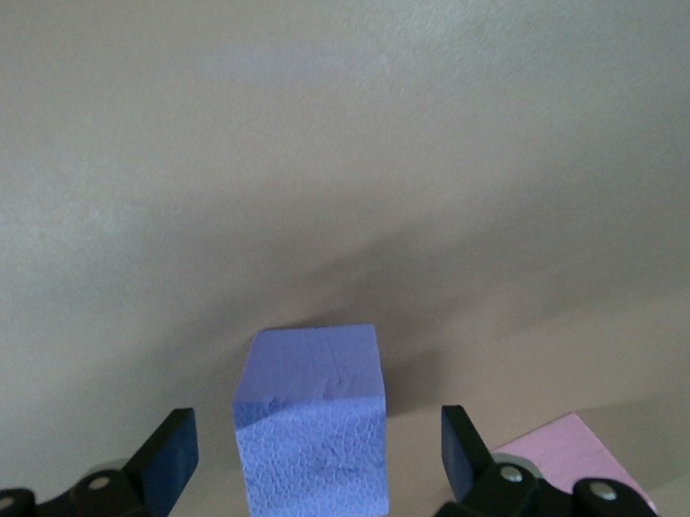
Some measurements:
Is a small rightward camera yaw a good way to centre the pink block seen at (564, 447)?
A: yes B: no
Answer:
A: yes
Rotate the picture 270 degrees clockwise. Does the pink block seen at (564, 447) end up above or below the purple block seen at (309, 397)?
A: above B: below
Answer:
A: above
